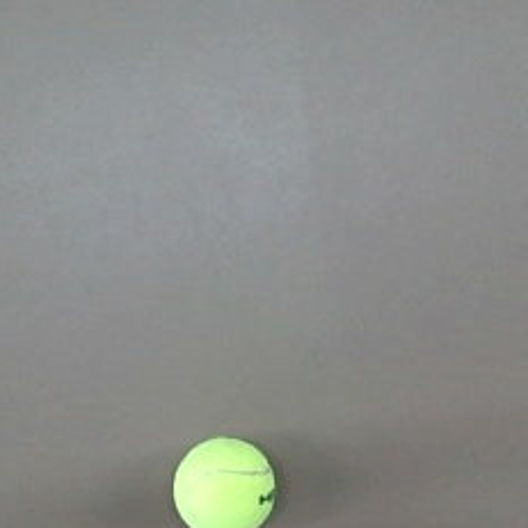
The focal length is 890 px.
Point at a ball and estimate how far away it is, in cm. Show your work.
Position in the image: (222, 478)
Endpoints: (174, 489), (275, 489)
Span in pixels = 275 - 174 = 101 px
Actual span ≈ 6.4 cm
Distance from the camera = focal length × actual span / span in pixels = 890 × 6.4 / 101 = 56.4 cm
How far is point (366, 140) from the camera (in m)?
0.59
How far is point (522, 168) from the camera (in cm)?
59.0
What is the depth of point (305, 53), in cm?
58.1
